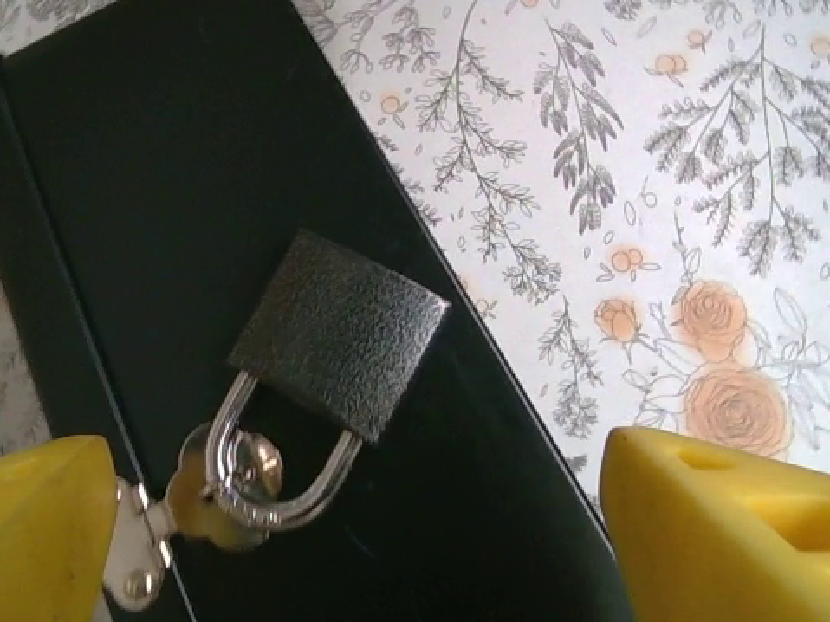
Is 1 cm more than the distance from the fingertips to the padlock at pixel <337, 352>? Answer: No.
